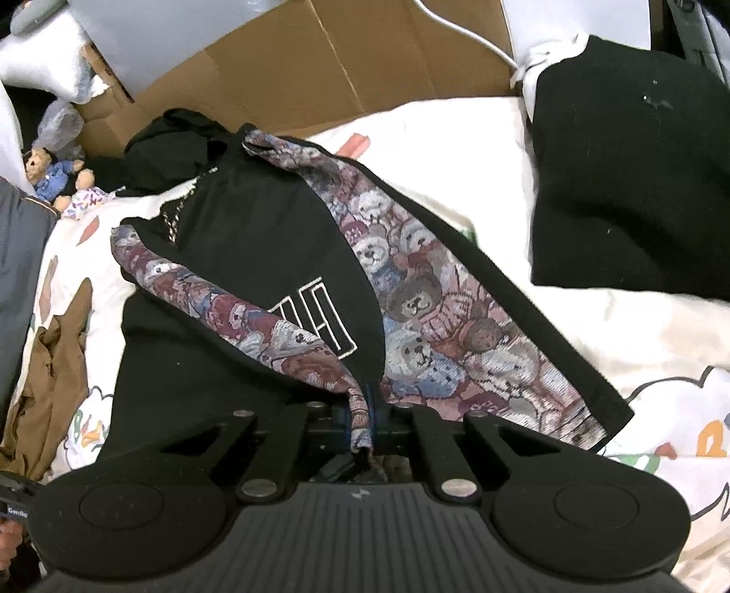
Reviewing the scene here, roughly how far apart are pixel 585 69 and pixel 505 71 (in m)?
0.132

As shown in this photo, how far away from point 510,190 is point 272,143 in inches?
11.00

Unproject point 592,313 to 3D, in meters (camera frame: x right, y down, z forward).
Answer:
(0.144, 0.003, 0.175)

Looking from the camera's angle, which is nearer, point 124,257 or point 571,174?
point 571,174

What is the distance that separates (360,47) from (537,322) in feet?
1.353

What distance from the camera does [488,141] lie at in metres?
0.294

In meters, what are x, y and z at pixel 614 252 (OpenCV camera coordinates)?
(0.163, -0.036, 0.171)

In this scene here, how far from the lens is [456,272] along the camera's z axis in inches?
8.50

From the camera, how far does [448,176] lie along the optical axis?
11.36 inches

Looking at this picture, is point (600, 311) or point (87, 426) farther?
point (87, 426)

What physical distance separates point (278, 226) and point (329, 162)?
84 millimetres

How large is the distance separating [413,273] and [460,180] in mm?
113

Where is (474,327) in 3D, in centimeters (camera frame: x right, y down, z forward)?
(6.8, 1.2, 19.7)

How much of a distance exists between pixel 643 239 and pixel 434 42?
339 mm

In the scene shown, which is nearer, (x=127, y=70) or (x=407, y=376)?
(x=407, y=376)

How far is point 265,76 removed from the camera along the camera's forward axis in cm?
43.3

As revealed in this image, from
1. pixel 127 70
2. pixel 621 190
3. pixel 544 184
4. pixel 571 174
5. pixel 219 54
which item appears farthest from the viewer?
pixel 127 70

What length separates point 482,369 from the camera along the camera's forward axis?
0.182 m

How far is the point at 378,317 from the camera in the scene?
0.759 ft

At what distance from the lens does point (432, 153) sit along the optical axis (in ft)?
1.019

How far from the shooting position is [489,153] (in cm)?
28.6

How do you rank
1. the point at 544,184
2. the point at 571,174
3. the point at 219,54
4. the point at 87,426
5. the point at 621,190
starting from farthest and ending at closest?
1. the point at 219,54
2. the point at 87,426
3. the point at 544,184
4. the point at 571,174
5. the point at 621,190

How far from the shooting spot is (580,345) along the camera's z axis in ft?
0.559
